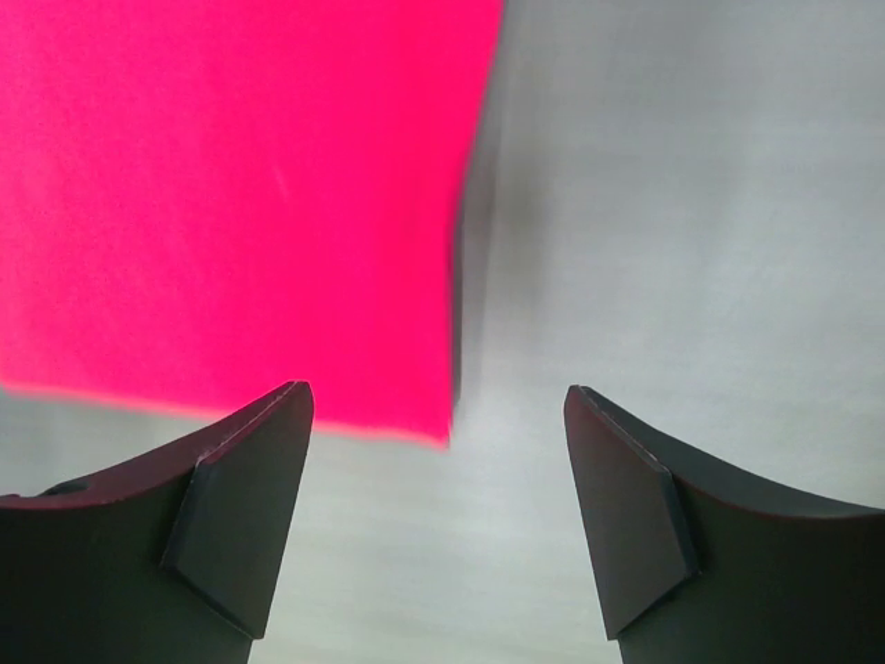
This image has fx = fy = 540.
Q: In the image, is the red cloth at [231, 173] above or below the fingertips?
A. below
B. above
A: B
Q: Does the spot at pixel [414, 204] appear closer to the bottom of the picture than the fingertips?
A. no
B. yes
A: A
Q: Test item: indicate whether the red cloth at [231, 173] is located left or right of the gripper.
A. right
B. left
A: B
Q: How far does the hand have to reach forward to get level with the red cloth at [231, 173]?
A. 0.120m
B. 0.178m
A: A
